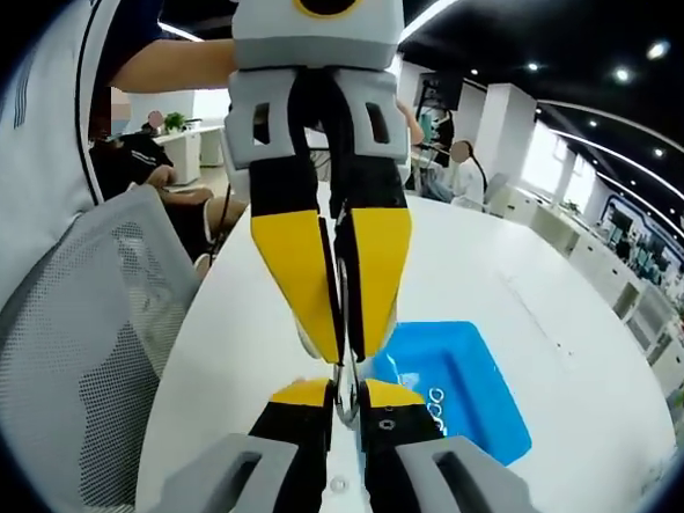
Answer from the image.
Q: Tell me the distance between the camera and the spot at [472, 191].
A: I'd say 2.0 m.
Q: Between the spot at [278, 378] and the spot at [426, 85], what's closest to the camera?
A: Pretty sure it's the spot at [278, 378].
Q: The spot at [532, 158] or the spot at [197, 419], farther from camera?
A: The spot at [532, 158], it's more distant.
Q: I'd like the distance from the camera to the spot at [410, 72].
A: Approximately 3.3 m.
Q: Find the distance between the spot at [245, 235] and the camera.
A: Looks like 0.4 m.
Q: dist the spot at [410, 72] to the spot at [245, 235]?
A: 4.5 m
